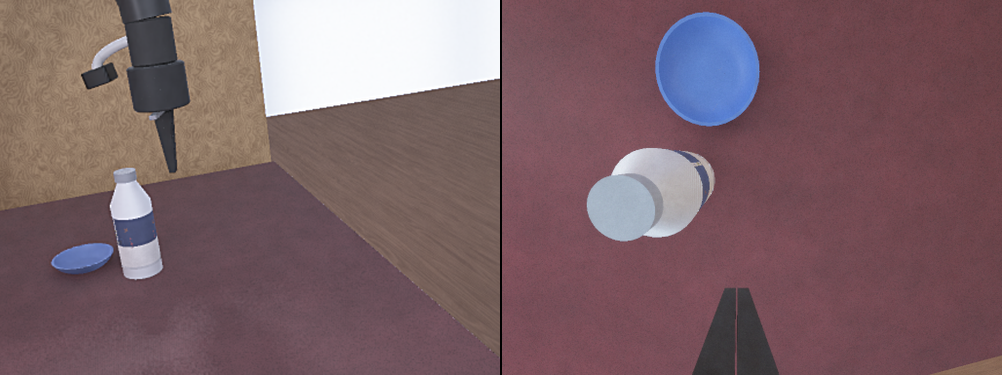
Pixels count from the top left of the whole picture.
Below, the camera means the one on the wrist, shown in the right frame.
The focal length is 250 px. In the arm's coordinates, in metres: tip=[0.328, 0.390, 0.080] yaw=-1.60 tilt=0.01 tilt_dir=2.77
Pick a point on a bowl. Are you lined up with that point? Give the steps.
Bowl: pixel (707, 68)
Going straight down, the gripper lands at: (737, 231)
Error right in the picture ~ -0.031 m
Error up in the picture ~ 0.157 m
Picture right, in the arm's axes = (cos(yaw), sin(yaw)) = (cos(-1.60), sin(-1.60)) = (-0.029, -1.000)
Picture up, in the arm's axes = (-sin(yaw), cos(yaw)) = (1.000, -0.029)
Move = error right * picture right + error up * picture up = -0.031 * (-0.029, -1.000) + 0.157 * (1.000, -0.029) = (0.158, 0.026) m
Goal = tip + move = (0.328, 0.390) + (0.158, 0.026) = (0.486, 0.416) m
Length of the move = sqrt(0.158**2 + 0.026**2) = 0.160 m
Lined up (within 0.02 m)? 0.160 >= 0.02, so no
